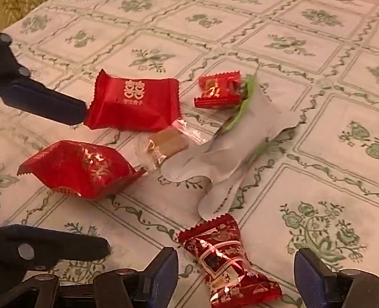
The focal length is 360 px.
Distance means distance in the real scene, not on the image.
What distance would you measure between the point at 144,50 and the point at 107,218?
0.617ft

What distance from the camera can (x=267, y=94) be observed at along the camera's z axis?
0.269 meters

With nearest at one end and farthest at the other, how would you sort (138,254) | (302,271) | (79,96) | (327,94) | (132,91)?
(302,271) → (138,254) → (132,91) → (327,94) → (79,96)

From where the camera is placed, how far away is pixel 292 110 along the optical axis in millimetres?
255

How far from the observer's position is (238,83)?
0.872 ft

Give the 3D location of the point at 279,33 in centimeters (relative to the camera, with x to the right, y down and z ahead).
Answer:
(8.6, -11.9, 33.7)

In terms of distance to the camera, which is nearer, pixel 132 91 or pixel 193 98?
pixel 132 91

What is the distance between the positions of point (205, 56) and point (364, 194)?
0.183m

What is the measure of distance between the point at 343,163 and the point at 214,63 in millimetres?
144

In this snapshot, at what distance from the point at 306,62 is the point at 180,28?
0.134m

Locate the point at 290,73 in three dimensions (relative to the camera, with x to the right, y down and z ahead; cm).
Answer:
(8.2, -6.7, 28.6)

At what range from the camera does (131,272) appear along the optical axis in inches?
3.89

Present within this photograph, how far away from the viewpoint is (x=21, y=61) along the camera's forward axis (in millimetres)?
349

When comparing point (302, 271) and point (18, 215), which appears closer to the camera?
point (302, 271)

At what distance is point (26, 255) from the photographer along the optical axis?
13.2cm

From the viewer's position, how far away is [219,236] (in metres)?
0.171

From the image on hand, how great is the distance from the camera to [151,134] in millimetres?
250

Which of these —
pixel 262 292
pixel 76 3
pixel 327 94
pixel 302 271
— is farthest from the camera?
pixel 76 3

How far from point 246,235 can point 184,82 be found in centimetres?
14.9

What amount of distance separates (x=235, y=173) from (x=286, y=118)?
0.068 metres

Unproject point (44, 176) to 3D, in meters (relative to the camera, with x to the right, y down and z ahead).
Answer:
(-0.081, 0.012, 0.192)

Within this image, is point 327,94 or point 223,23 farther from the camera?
point 223,23

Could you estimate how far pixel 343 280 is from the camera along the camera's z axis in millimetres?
89
